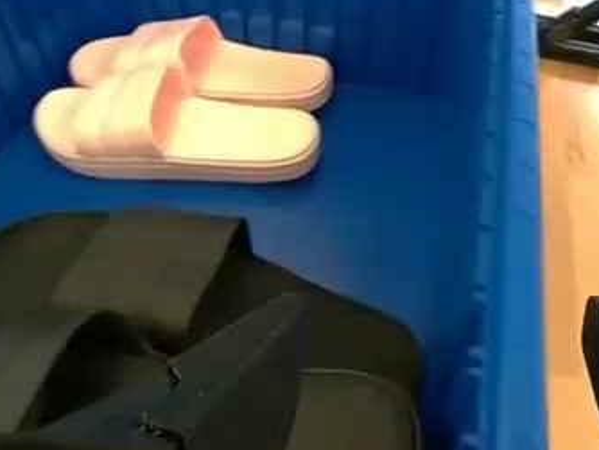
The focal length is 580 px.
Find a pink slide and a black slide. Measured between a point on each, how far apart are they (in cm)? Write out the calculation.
Pink slide: at (244, 74), depth ~ 58.8 cm
Black slide: at (156, 264), depth ~ 33.7 cm
Difference in the image plane ~ 17.5 cm
Depth difference = 58.8 - 33.7 = 25.1 cm
Total distance = sqrt(difference in the image plane**2 + depth difference**2) = sqrt(17.5**2 + 25.1**2) = 30.6 cm
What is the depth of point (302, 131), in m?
0.524
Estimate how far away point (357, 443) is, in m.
0.230
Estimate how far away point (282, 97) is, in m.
0.570
